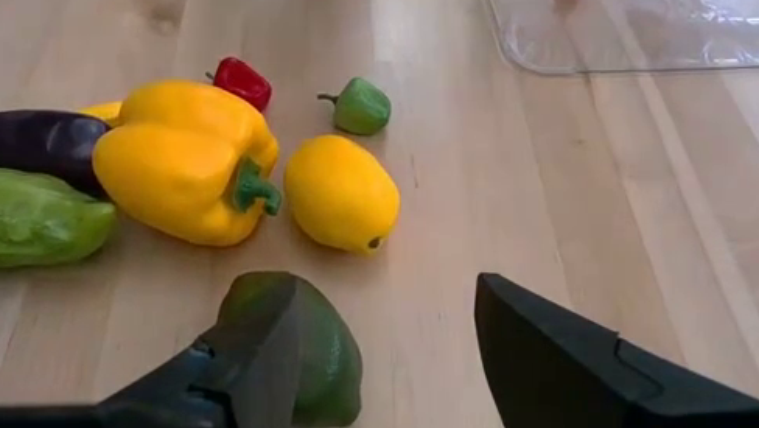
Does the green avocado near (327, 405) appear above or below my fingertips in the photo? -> below
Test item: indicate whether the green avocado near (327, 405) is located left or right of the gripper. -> left
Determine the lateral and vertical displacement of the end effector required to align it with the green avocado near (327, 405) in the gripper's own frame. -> left 14 millimetres; down 81 millimetres
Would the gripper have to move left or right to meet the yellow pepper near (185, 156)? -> left
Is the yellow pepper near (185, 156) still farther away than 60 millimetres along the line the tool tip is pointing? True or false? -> true
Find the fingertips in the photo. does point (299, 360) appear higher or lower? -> lower
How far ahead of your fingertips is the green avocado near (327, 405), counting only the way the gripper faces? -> 64 millimetres
